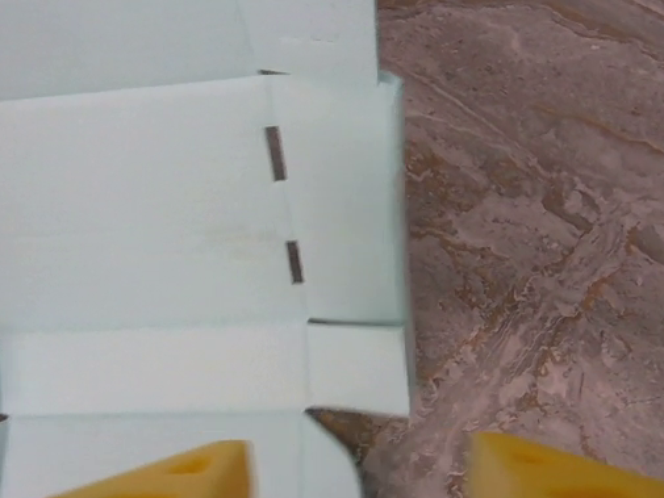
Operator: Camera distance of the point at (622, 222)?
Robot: 22.5 cm.
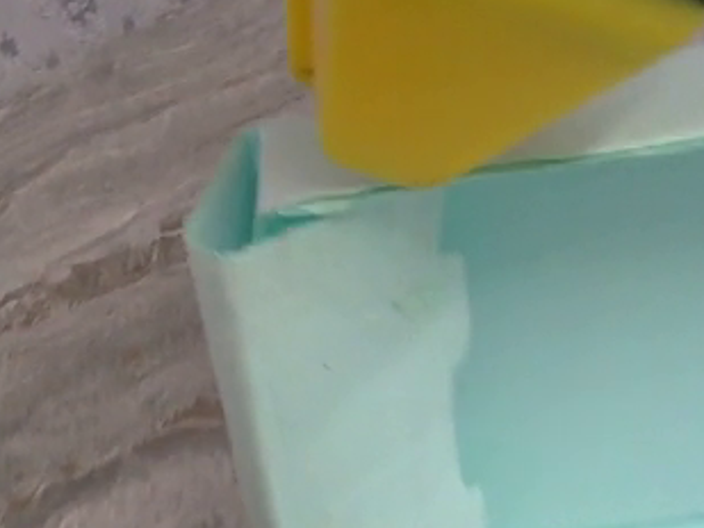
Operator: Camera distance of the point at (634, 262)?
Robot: 14.2 cm.
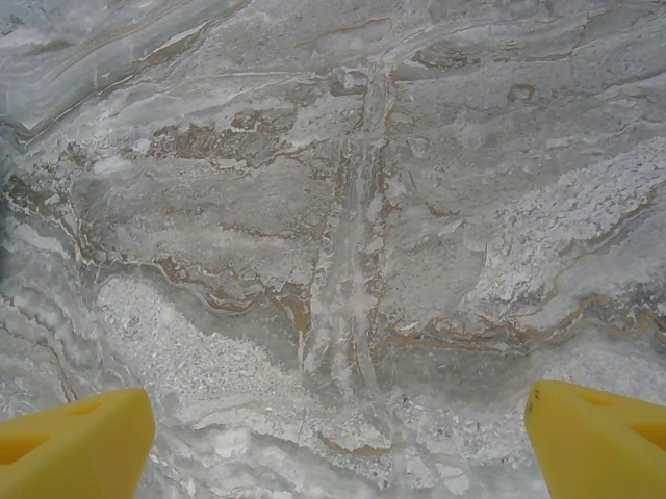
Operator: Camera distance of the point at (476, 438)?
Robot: 19.7 cm.
